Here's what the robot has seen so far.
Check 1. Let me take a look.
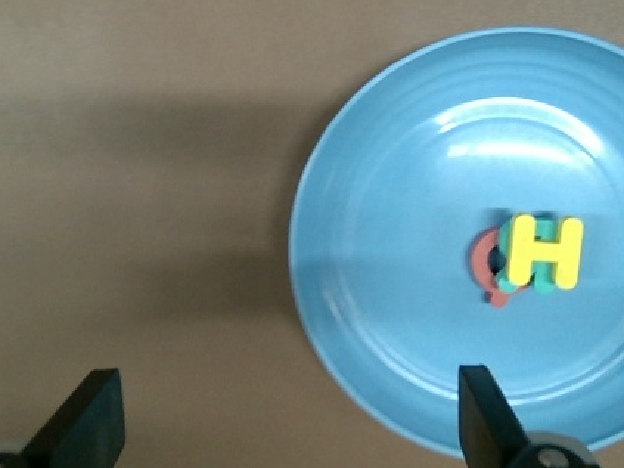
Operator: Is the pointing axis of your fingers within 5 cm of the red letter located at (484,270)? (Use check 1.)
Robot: No.
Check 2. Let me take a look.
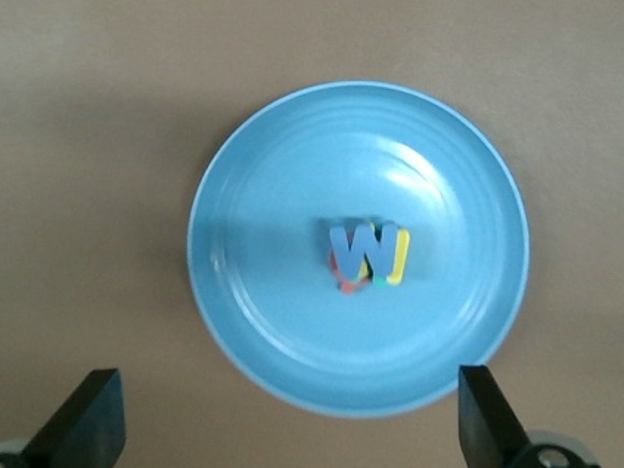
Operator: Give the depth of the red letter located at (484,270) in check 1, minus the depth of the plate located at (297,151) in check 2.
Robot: -8.0 cm.
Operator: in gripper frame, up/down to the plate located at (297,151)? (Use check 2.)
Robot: 4.7 cm up.
